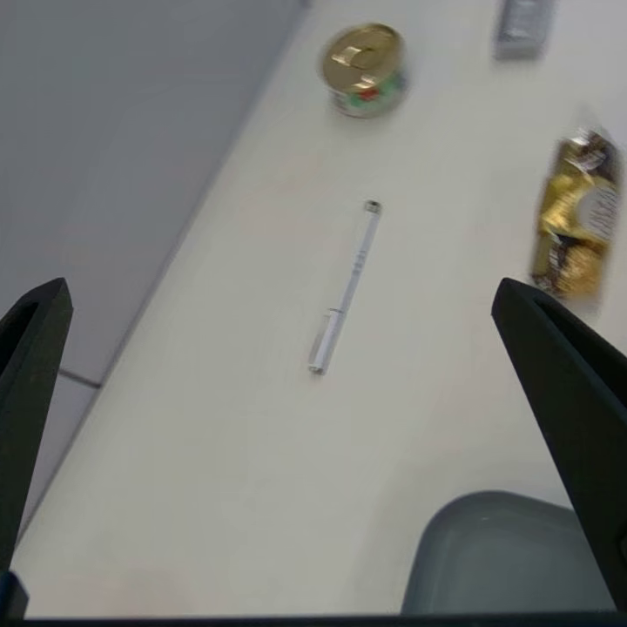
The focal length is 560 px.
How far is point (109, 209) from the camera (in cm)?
41.6
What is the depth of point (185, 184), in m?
0.478
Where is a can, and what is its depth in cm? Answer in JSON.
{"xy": [365, 69], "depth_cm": 43.9}
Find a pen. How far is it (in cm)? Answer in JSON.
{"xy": [347, 290], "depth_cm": 41.6}
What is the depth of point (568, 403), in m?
0.094
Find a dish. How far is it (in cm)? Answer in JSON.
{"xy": [497, 557], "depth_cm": 31.5}
